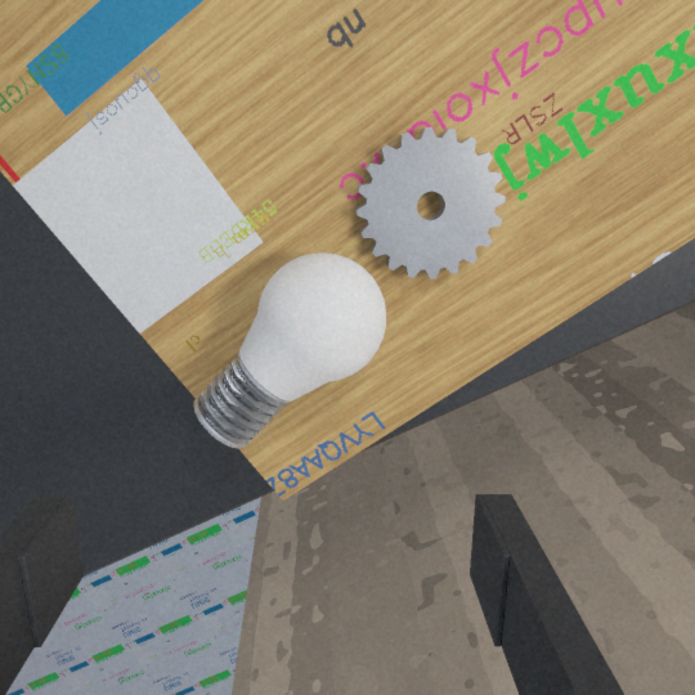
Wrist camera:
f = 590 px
Going by the hand-eye camera, the hand must shift toward the bulb seen at column 295, row 344 up.
The straight-line distance between the gripper tips and the gear seen at column 454, row 191 is 14.1 cm.
Measured against the spot at column 83, row 28 and the spot at column 430, row 256, the gripper tips sit closer to the spot at column 430, row 256.
The along-axis distance from the fingertips to the bulb seen at column 295, row 344 works out to 8.3 cm.
